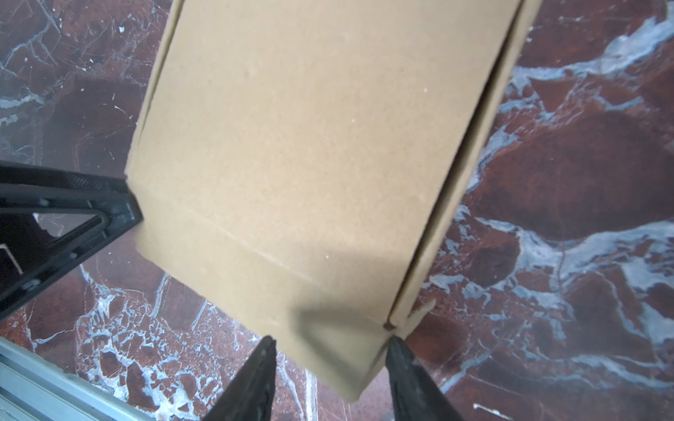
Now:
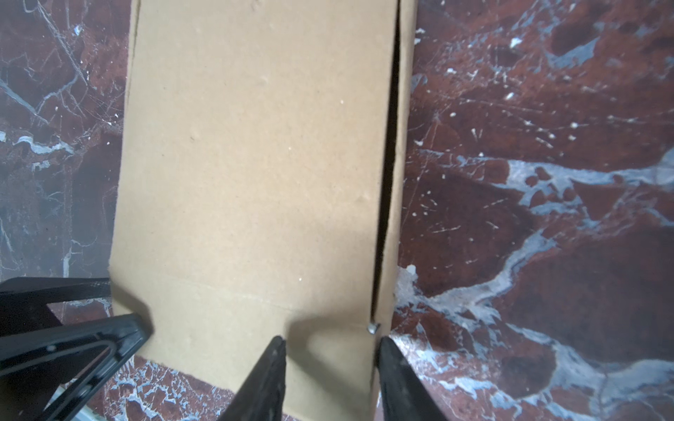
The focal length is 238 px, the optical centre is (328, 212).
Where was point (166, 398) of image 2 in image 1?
[144, 343]
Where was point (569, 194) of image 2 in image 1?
[527, 91]
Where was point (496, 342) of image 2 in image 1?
[466, 237]
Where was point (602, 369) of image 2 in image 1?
[560, 248]
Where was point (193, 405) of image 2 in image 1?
[172, 346]
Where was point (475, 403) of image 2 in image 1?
[449, 297]
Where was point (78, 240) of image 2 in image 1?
hidden
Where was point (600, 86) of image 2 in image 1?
out of view
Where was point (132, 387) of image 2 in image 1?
[106, 338]
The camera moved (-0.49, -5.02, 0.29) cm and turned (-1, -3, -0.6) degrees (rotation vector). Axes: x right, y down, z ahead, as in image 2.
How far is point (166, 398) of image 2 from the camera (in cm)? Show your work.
In image 1: (144, 343)
Lens distortion: small, but non-square pixels can throw off triangulation
Depth ≈ 19.5 cm
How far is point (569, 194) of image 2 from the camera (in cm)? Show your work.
In image 1: (527, 91)
Lens distortion: small, but non-square pixels can throw off triangulation
Depth ≈ 11.0 cm
